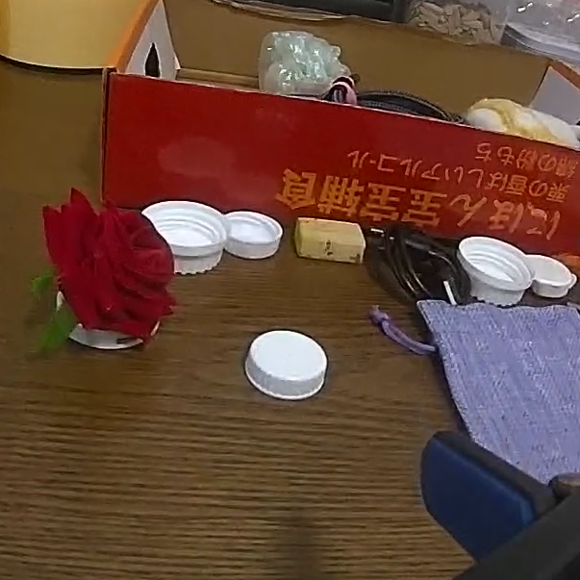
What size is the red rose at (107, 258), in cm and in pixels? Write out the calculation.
True span ≈ 5.6 cm
Endpoints: (70, 198), (152, 331)
Span in pixels = √((152 - 70)² + (331 - 198)²) = 156 px
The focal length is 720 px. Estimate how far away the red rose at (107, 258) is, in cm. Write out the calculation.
Depth = focal length × true span / span in pixels = 720 × 5.6 / 156 = 25.8 cm
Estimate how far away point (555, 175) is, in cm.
33.3
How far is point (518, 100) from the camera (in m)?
0.54
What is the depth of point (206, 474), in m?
0.22
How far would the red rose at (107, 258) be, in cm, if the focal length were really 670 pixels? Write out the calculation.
Depth = focal length × true span / span in pixels = 670 × 5.6 / 156 = 24.1 cm
